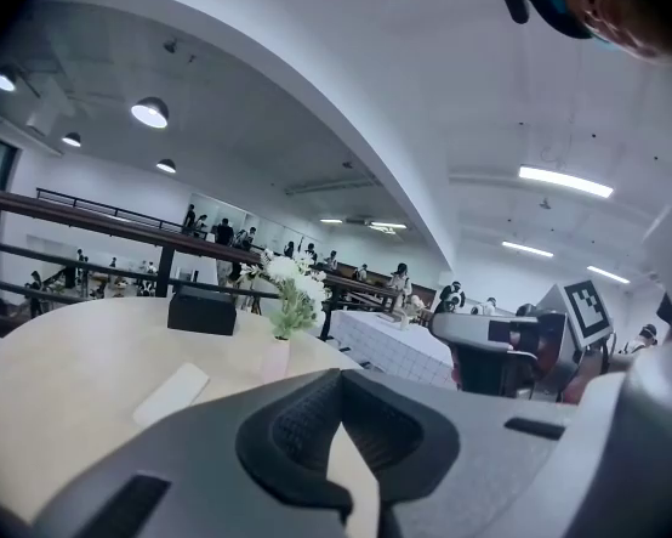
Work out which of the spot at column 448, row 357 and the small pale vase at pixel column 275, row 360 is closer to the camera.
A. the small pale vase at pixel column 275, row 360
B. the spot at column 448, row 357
A. the small pale vase at pixel column 275, row 360
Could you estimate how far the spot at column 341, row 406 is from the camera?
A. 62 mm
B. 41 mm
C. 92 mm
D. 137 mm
C. 92 mm
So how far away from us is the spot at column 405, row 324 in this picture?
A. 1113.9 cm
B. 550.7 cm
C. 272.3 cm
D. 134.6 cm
D. 134.6 cm
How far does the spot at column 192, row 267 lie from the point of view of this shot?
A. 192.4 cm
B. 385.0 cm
B. 385.0 cm
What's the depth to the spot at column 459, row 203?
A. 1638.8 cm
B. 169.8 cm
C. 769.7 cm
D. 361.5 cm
D. 361.5 cm
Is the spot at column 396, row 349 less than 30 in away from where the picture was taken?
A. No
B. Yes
A. No
